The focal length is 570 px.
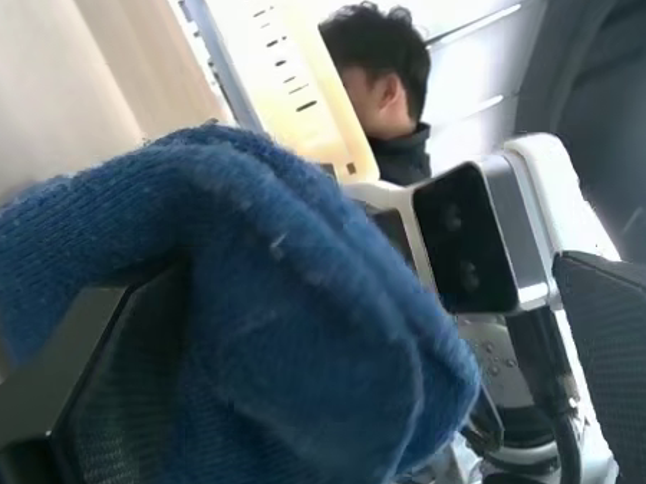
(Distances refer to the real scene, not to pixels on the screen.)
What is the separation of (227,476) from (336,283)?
1.74 inches

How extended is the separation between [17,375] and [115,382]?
11mm

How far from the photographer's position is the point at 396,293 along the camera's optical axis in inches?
3.63

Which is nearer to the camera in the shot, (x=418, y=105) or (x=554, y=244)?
(x=554, y=244)

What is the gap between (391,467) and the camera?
0.098 m

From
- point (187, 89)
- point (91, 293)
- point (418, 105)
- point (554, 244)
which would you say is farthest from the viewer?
point (418, 105)

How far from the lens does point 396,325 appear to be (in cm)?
8.9

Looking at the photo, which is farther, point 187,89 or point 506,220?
point 187,89

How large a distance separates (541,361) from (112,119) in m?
0.180

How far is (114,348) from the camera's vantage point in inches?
2.68

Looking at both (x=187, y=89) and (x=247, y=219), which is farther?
(x=187, y=89)

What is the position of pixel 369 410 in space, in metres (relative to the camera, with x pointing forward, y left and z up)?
(0.094, -0.008, -0.028)

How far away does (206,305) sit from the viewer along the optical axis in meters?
0.097

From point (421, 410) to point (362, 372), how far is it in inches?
0.51

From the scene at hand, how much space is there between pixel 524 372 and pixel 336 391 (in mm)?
89

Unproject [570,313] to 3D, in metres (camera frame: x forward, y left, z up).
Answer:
(0.097, -0.042, -0.012)

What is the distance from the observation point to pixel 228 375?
0.099 m

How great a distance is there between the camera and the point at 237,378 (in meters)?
0.098

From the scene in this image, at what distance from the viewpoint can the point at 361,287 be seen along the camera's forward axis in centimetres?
8.8

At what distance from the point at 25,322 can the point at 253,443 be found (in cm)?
4.6

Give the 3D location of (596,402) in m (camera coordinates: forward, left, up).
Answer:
(0.087, -0.042, -0.025)

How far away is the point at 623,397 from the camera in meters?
0.079

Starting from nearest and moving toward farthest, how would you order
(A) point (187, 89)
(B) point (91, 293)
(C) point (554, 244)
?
(B) point (91, 293) < (C) point (554, 244) < (A) point (187, 89)
